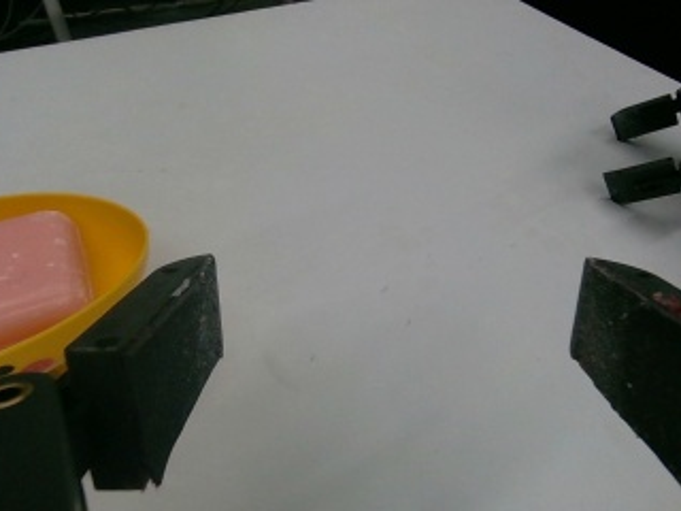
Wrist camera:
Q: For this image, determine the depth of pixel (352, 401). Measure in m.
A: Pixel (352, 401) sits about 0.200 metres away.
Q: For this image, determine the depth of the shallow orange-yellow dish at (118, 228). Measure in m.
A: The shallow orange-yellow dish at (118, 228) sits about 0.189 metres away.
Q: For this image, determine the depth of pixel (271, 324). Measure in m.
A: Pixel (271, 324) sits about 0.220 metres away.
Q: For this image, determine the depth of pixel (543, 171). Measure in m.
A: Pixel (543, 171) sits about 0.318 metres away.
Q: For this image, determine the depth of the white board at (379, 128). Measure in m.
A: The white board at (379, 128) sits about 0.331 metres away.
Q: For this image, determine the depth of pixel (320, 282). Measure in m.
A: Pixel (320, 282) sits about 0.239 metres away.
